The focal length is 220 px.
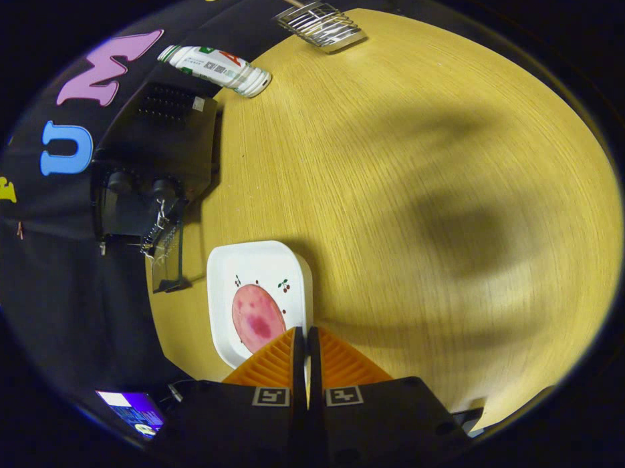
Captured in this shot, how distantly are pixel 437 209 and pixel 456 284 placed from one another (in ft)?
0.19

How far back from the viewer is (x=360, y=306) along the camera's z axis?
15.2cm

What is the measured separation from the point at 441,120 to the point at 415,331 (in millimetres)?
176

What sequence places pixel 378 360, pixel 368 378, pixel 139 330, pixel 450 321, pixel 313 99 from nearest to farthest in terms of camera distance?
pixel 368 378 < pixel 450 321 < pixel 378 360 < pixel 313 99 < pixel 139 330

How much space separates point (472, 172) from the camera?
0.11m

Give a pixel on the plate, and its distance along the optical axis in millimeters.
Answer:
[260, 269], 198 millimeters

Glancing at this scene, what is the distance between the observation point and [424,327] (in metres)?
0.12

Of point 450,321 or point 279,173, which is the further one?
point 279,173

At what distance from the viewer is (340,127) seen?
0.17m

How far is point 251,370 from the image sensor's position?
84 millimetres

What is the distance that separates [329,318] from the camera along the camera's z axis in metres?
0.17

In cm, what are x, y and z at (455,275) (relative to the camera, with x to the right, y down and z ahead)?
(9.0, 2.9, 11.4)

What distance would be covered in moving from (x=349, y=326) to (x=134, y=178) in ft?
1.00

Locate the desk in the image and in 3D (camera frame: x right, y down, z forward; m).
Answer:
[410, 192], at (0.067, -0.033, 0.137)

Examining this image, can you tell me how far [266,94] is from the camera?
0.26m

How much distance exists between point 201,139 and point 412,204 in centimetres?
31.6

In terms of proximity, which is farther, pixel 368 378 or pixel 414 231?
pixel 414 231

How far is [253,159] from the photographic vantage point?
0.25 m

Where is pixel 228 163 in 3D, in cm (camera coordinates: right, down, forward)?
(-12.3, -12.0, 29.0)

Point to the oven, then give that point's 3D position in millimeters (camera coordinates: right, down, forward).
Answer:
[156,172], at (-196, -92, 216)
